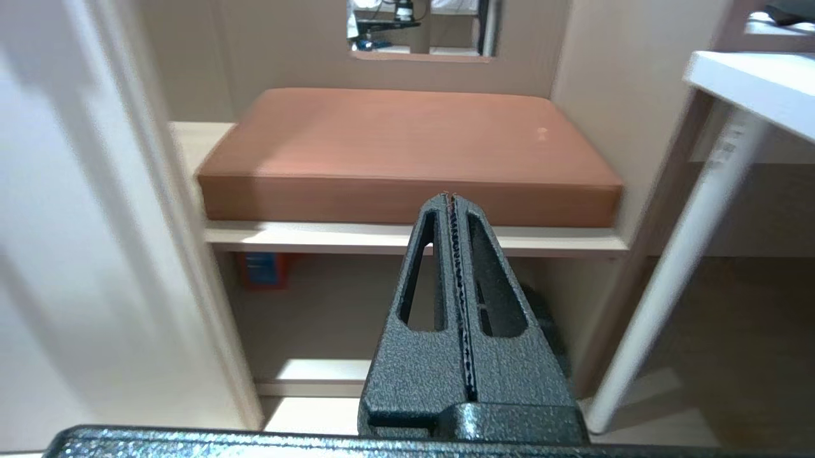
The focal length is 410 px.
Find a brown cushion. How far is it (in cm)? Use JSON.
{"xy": [335, 154], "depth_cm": 68.2}
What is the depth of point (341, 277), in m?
1.07
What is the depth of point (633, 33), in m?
0.65
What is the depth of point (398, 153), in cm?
69.6
